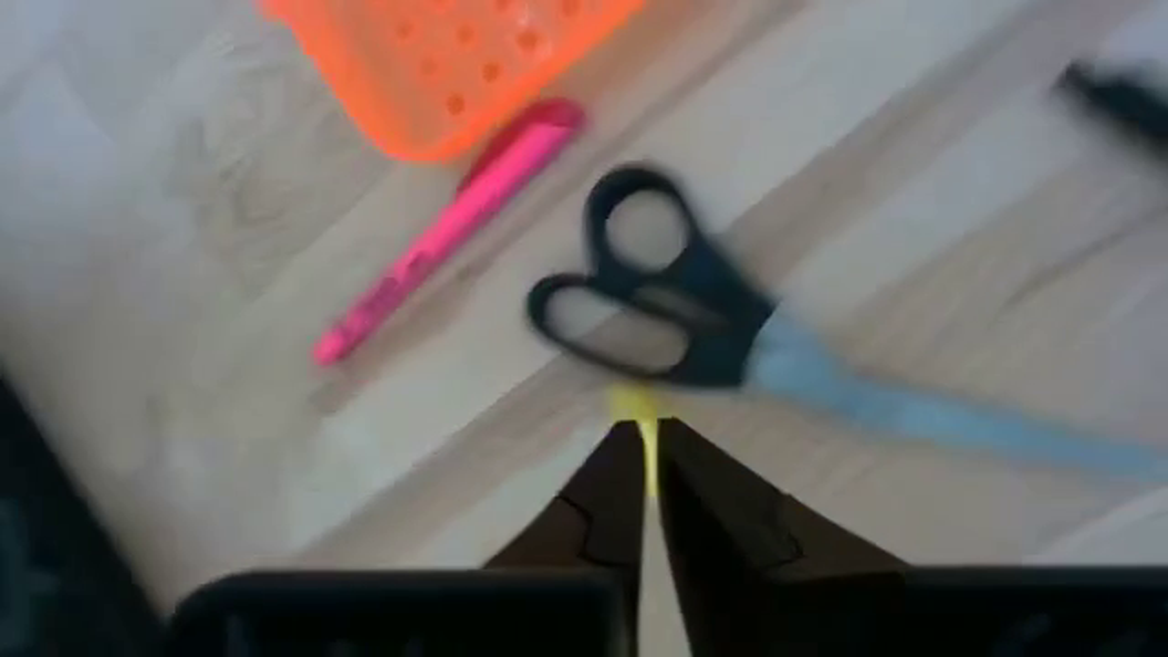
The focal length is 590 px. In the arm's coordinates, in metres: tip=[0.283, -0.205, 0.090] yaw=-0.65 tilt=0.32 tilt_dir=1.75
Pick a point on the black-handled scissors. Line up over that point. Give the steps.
Black-handled scissors: pixel (667, 320)
Where the gripper would land: (687, 352)
Offset right in the picture ≈ -0.007 m
Offset up in the picture ≈ 0.011 m
Picture right, in the arm's axes = (cos(yaw), sin(yaw)) = (cos(-0.65), sin(-0.65)) = (0.796, -0.605)
Picture up, in the arm's axes = (-sin(yaw), cos(yaw)) = (0.605, 0.796)
Move = offset right * picture right + offset up * picture up = -0.007 * (0.796, -0.605) + 0.011 * (0.605, 0.796) = (0.001, 0.013) m
Target = tip + move = (0.283, -0.205) + (0.001, 0.013) = (0.284, -0.192) m
Distance to move = sqrt(0.001^2 + 0.013^2) = 0.013 m
Lined up already (within 0.02 m)? 0.013 < 0.02, so yes
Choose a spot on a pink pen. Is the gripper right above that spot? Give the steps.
Pink pen: pixel (448, 230)
Where the gripper would land: (687, 352)
Offset right in the picture ≈ -0.090 m
Offset up in the picture ≈ 0.043 m
Picture right, in the arm's axes = (cos(yaw), sin(yaw)) = (cos(-0.65), sin(-0.65)) = (0.796, -0.605)
Picture up, in the arm's axes = (-sin(yaw), cos(yaw)) = (0.605, 0.796)
Move = offset right * picture right + offset up * picture up = -0.090 * (0.796, -0.605) + 0.043 * (0.605, 0.796) = (-0.046, 0.089) m
Target = tip + move = (0.283, -0.205) + (-0.046, 0.089) = (0.237, -0.116) m
Distance to move = sqrt((-0.046)^2 + 0.089^2) = 0.100 m
Lined up (within 0.02 m)? 0.100 >= 0.02, so no
